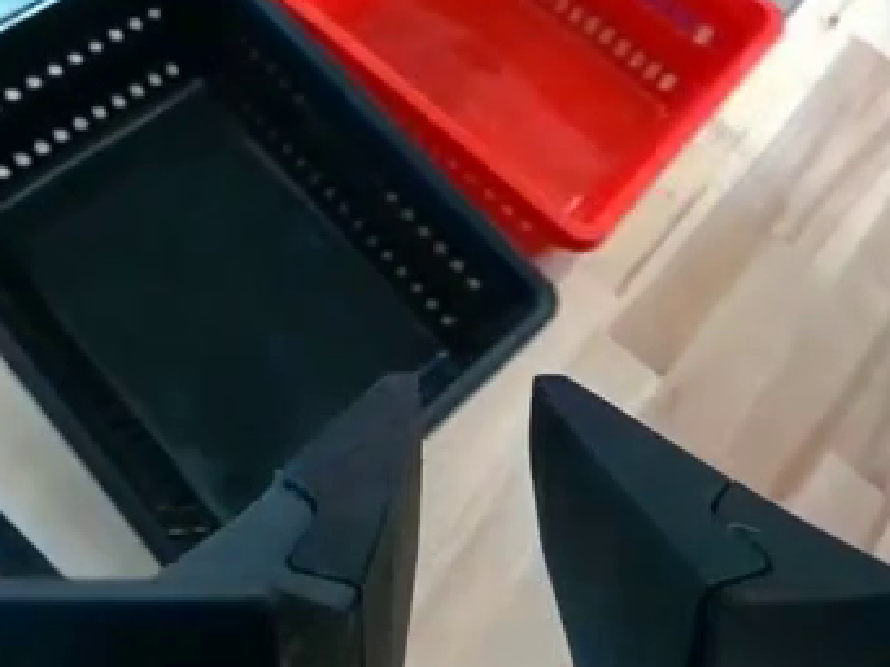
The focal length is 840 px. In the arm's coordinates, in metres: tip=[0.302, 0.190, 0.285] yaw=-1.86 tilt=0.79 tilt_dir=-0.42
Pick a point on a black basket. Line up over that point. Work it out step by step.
Black basket: pixel (188, 250)
Spot straight below the gripper: (355, 589)
Error right in the picture ≈ -0.064 m
Error up in the picture ≈ 0.086 m
Picture right, in the arm's axes = (cos(yaw), sin(yaw)) = (cos(-1.86), sin(-1.86)) = (-0.285, -0.958)
Picture up, in the arm's axes = (-sin(yaw), cos(yaw)) = (0.958, -0.285)
Move = error right × picture right + error up × picture up = -0.064 × (-0.285, -0.958) + 0.086 × (0.958, -0.285) = (0.101, 0.037) m
Target = tip + move = (0.302, 0.190) + (0.101, 0.037) = (0.403, 0.227) m
Distance to move = √(0.101² + 0.037²) = 0.108 m
Already lined up (within 0.02 m)? 0.108 ≥ 0.02, so no
